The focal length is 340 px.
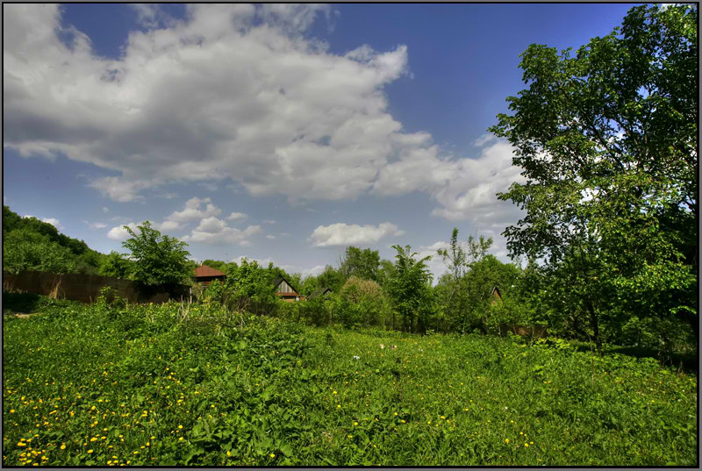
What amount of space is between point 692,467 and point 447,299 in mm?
16080

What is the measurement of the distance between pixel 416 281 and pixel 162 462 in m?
16.6

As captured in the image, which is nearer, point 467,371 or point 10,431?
point 10,431

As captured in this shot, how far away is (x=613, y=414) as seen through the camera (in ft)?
16.3

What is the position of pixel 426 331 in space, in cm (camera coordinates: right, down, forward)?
(398, 501, 1761)

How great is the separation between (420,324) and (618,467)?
16.6 meters

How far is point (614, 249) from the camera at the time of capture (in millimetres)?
9477

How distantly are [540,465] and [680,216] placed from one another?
32.4 ft

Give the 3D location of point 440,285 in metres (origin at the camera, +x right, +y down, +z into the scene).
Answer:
(5.58, 3.14, 21.06)

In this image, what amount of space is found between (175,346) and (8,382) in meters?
2.54

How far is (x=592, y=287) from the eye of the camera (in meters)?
10.4

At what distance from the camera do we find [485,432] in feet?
14.4

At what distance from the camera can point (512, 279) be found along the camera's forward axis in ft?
47.5

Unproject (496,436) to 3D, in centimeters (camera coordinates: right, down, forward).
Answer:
(187, 258, 432)

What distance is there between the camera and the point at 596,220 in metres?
9.54

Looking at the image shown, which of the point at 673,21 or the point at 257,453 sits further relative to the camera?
the point at 673,21

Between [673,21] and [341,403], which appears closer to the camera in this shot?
[341,403]

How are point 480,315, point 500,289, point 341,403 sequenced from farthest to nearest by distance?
1. point 500,289
2. point 480,315
3. point 341,403

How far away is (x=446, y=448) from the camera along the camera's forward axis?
3945 millimetres

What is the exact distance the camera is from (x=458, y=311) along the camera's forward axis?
1855cm

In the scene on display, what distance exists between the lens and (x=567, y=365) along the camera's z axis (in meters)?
7.55

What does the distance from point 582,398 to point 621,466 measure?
191 cm

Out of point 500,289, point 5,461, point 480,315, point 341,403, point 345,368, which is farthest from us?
point 500,289
